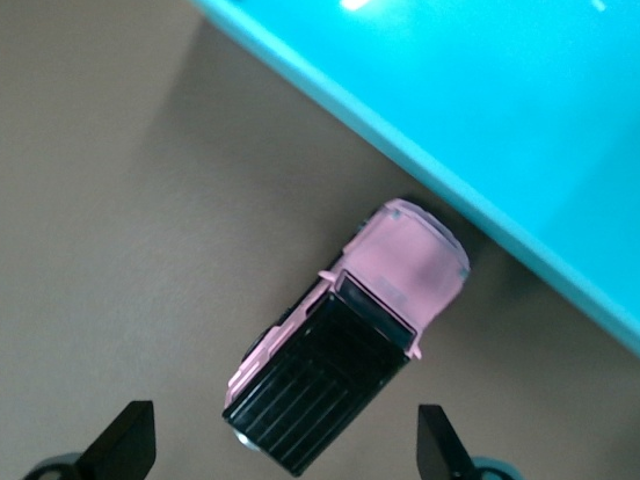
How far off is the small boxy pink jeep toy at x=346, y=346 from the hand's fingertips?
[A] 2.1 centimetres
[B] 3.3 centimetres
B
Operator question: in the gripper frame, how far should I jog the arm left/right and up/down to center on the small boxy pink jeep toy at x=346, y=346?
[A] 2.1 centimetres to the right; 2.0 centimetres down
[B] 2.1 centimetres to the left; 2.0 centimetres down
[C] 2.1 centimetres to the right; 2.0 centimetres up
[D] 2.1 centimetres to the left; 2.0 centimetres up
C
